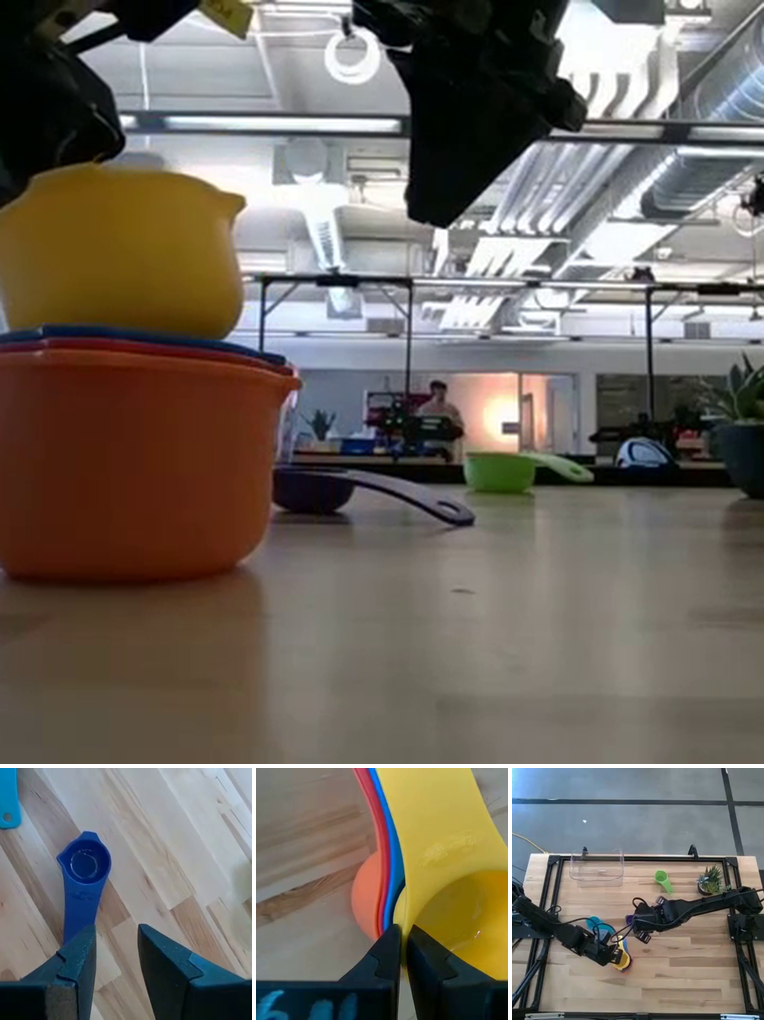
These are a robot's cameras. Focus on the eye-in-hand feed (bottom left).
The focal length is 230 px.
How much left-right adjustment before the fingers are lined up with the teal cup @ (3, 792)?
Options: right by 0.115 m | left by 0.115 m
-> left by 0.115 m
How far is the teal cup @ (3, 792) from where the picture was taken?
Options: 0.248 m | 0.635 m | 0.397 m
-> 0.248 m
Is the small dark-blue cup @ (83, 866) less than 0.25 m from where the fingers end?
Options: No | Yes
-> Yes
I'm the arm. In my wrist camera, how far is the teal cup @ (3, 792) above or below where I'm pointing?
Options: down by 0.073 m | up by 0.073 m
-> up by 0.073 m
